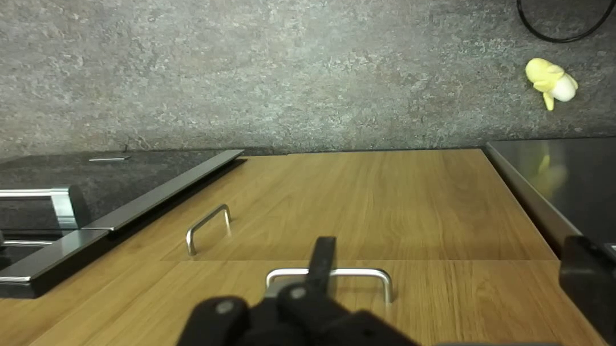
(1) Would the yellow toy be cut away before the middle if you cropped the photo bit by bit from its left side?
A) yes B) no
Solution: B
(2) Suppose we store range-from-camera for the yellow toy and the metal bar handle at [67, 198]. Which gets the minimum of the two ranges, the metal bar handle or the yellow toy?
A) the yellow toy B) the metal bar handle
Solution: B
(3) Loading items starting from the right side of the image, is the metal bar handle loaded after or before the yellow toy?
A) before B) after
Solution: B
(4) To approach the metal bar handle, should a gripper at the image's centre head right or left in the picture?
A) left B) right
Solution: A
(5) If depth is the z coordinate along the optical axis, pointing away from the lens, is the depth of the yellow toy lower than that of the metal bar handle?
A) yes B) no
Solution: B
